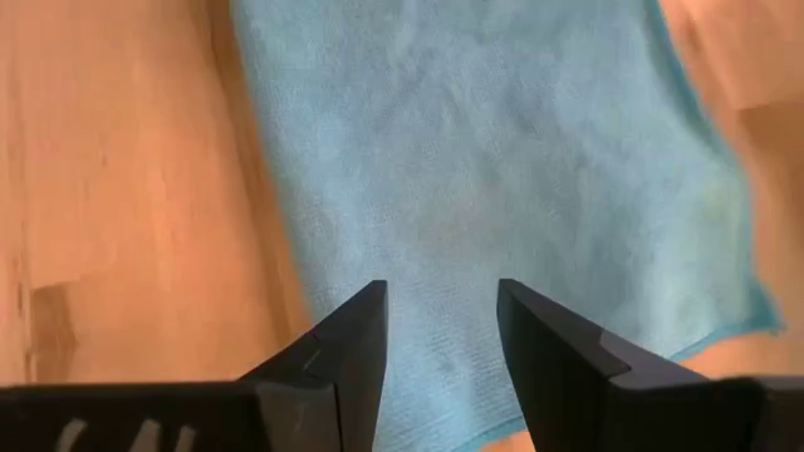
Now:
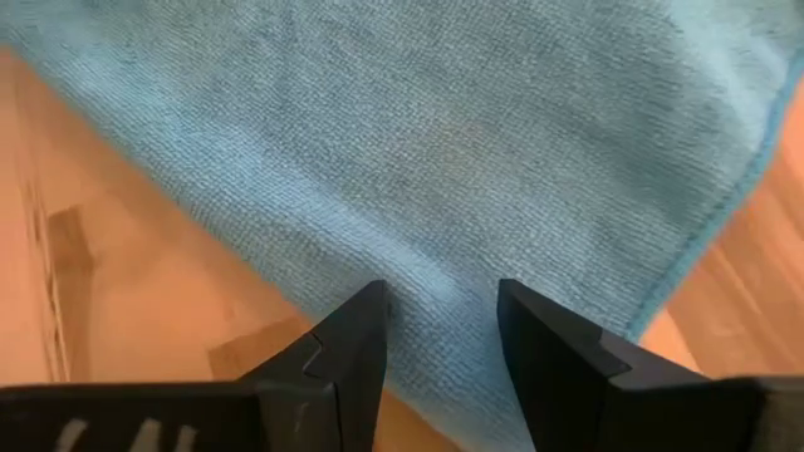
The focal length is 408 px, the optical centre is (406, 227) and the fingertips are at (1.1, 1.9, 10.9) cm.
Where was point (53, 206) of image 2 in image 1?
[39, 281]
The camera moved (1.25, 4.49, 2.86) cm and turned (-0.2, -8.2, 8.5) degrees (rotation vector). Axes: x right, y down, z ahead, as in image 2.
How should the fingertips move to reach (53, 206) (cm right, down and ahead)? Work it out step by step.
In image 1: (39, 281)
Lens distortion: small
Without the rotation = (39, 281) rotated by (0.2, 8.2, -8.5) degrees = (143, 318)
Disparity in y = 318 - 206 = 112 px
Pixels from centre = 318 - 227 = 91 px
Depth = (focal length * move down - pixels from centre * move ahead) / disparity = (408 * 4.49 - 91 * 2.86) / 112 = (1831.92 - 260.26) / 112 = 1571.66 / 112 = 14.0 cm
Right of the camera ~ -12.3 cm
Down from the camera ~ -0.7 cm
From the fingertips = (right, down, depth) - fingertips = (-12.3, -0.7, 14.0) - (1.1, 1.9, 10.9) = (-13.4, -2.6, 3.1) cm
Between the fingers? no
